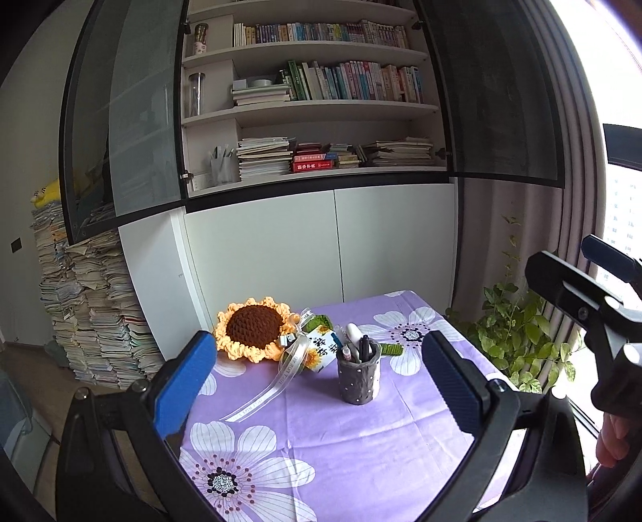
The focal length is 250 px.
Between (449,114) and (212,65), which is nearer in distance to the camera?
(212,65)

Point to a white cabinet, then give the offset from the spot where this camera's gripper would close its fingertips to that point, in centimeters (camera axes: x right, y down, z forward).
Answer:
(321, 245), offset (-0.2, -9.3, 72.6)

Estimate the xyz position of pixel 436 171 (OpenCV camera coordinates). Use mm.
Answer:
(463, -366, 872)

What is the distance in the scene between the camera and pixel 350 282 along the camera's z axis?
0.926 meters

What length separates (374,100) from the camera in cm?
75.4

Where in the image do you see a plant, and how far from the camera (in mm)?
[518, 337], 578 mm

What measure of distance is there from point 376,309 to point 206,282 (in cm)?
59.2

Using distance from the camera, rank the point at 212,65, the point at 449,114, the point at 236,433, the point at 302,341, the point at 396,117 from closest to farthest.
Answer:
1. the point at 236,433
2. the point at 302,341
3. the point at 212,65
4. the point at 449,114
5. the point at 396,117

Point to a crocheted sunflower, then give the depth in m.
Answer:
(255, 333), 0.491 m

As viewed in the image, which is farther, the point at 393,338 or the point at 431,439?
the point at 393,338

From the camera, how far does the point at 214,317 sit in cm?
86.3

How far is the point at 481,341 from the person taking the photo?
0.561 m

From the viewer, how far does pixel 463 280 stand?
1.024 meters

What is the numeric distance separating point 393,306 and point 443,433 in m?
0.405

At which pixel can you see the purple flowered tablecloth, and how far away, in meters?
[329,438], 0.303 meters

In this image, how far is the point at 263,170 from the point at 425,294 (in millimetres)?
837

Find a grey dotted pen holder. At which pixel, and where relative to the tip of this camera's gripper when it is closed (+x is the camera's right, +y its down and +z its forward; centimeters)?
[359,378], offset (5.7, 14.1, 21.4)

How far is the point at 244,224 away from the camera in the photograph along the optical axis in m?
0.781

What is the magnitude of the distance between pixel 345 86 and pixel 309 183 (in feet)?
1.552

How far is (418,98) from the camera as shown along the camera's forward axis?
86.8 cm

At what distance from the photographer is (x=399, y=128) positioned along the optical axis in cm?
107.2

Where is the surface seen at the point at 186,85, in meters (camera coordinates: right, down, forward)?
(-0.493, -0.643, 0.620)
